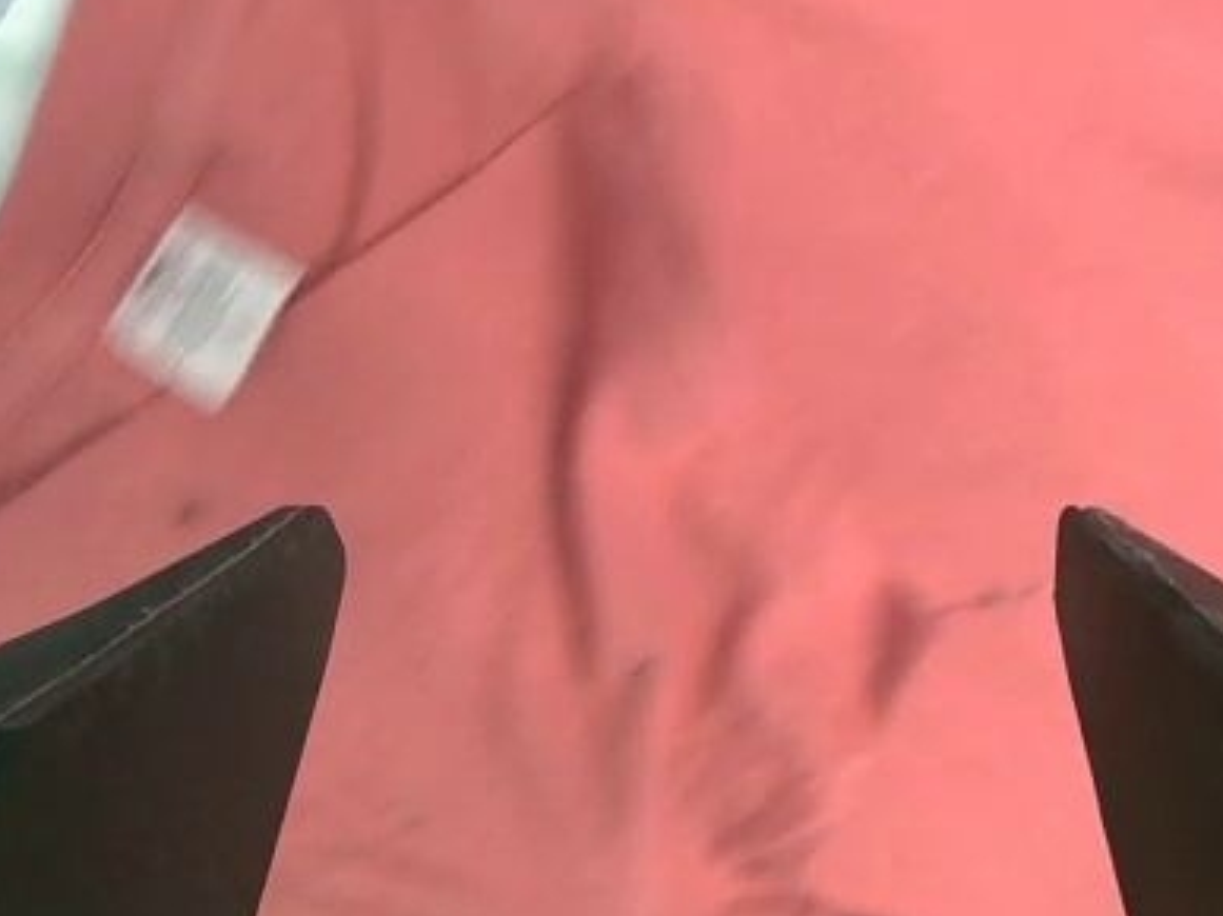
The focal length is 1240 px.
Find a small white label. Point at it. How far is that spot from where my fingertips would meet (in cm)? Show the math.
Where the fingertips would meet: at (691, 536), depth ~ 14.8 cm
Small white label: at (203, 307), depth ~ 23.5 cm
Forward = object depth - fingertip depth = 23.5 - 14.8 = 8.7 cm
Right of the fingertips ~ -9.8 cm
Down from the fingertips ~ -2.9 cm
Straight-line distance = sqrt(forward**2 + right**2 + down**2) = sqrt(8.7**2 + (-9.8)**2 + (-2.9)**2) = 13.4 cm
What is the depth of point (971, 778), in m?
0.347
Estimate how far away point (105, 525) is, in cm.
23.6
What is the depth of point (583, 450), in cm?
27.6
